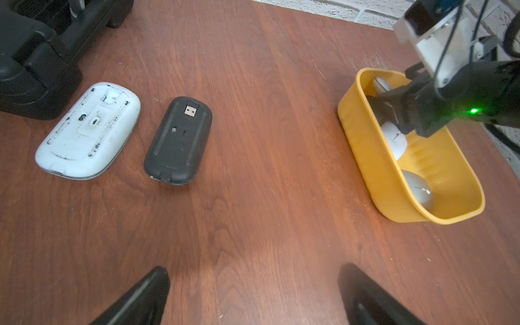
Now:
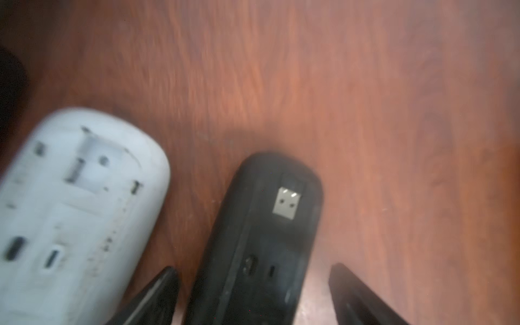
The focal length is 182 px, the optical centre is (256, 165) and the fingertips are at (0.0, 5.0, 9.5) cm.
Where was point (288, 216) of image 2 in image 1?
[191, 115]
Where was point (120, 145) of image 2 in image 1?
[121, 90]
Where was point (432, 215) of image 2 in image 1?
[283, 133]
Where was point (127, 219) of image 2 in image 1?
[123, 112]
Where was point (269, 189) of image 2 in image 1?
[182, 105]
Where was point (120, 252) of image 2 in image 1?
[120, 123]
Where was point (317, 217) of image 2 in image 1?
[205, 117]
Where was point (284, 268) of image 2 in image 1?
[190, 132]
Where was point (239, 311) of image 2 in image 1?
[169, 142]
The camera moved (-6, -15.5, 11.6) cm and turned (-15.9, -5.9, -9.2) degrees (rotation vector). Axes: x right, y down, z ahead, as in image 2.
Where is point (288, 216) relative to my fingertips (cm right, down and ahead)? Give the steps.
Match in image 1: (191, 115)
Lens distortion: small
Without the rotation = (191, 115) rotated by (15.9, 5.9, 9.2) degrees = (218, 47)
Parallax in y = 47 - 216 = -169 px
Pixels from centre = 47 - 165 = -118 px
Depth = (focal length * move down - pixels from centre * move ahead) / parallax = (182 * (-15.5) - (-118) * 11.6) / (-169) = (-2821 - (-1368.8)) / (-169) = -1452.2 / (-169) = 8.6 cm
Right of the camera ≈ 1.5 cm
Down from the camera ≈ 2.2 cm
From the fingertips = (right, down, depth) - fingertips = (1.5, 2.2, 8.6) - (0.0, 5.0, 9.5) = (1.5, -2.8, -0.9) cm
Is that point where the fingertips would close? no
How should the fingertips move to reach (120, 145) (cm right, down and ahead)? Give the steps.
Match in image 1: (121, 90)
Lens distortion: small, but non-square pixels can throw off triangulation
Depth by eye ≈ 8.1 cm
Right of the camera = (x - centre x) * depth / focal length = (120 - 256) * 8.1 / 182 = -6.1 cm
Down from the camera = (y - centre y) * depth / focal length = (145 - 165) * 8.1 / 182 = -0.9 cm
From the fingertips = (right, down, depth) - fingertips = (-6.1, -0.9, 8.1) - (0.0, 5.0, 9.5) = (-6.1, -5.9, -1.4) cm
Is that point where the fingertips would close? no
